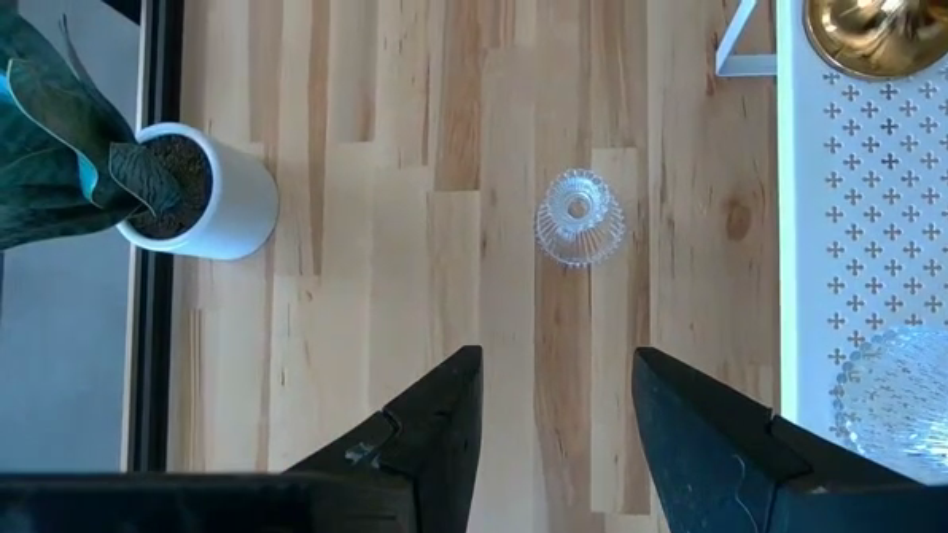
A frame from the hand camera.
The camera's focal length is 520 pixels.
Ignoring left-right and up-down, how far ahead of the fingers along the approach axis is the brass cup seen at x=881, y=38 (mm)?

It's 152 mm.

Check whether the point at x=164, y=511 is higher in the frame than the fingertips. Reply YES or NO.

NO.

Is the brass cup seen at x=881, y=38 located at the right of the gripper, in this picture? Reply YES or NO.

YES

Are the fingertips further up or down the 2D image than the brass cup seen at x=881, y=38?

In the 2D image, the fingertips appear further down.

